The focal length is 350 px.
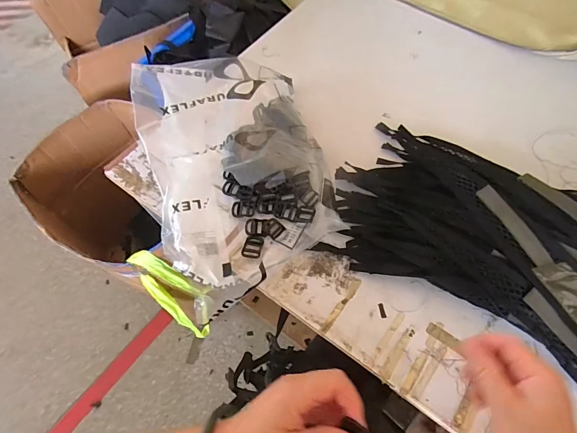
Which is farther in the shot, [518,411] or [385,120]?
[385,120]

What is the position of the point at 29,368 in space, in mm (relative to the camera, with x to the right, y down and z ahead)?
(-826, 488, 1184)

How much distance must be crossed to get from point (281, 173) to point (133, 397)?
3.317ft

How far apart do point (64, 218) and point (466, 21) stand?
1.219m

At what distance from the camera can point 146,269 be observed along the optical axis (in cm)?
81.9

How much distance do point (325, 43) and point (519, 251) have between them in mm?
540

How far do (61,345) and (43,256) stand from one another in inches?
13.59

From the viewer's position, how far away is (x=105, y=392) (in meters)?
1.148

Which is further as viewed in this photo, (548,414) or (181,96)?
(181,96)

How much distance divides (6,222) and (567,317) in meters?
1.776

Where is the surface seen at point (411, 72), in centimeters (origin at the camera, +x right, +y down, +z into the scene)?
(23.5, -27.3, 64.5)

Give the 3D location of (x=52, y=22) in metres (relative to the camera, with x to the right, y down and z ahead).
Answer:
(-0.791, -0.654, 1.237)

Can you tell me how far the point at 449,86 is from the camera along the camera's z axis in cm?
61.2

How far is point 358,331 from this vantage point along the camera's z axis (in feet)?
1.435

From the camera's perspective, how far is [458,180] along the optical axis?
478mm

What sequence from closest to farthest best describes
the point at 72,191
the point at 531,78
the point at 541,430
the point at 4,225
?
the point at 541,430
the point at 531,78
the point at 72,191
the point at 4,225

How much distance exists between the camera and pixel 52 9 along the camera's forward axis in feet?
3.961

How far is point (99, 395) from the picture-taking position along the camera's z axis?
113.3cm

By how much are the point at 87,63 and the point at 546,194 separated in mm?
1176

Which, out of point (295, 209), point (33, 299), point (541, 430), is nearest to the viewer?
point (541, 430)

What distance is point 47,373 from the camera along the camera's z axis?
46.36 inches

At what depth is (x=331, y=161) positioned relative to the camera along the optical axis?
1.803 feet

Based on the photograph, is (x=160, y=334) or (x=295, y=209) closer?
(x=295, y=209)
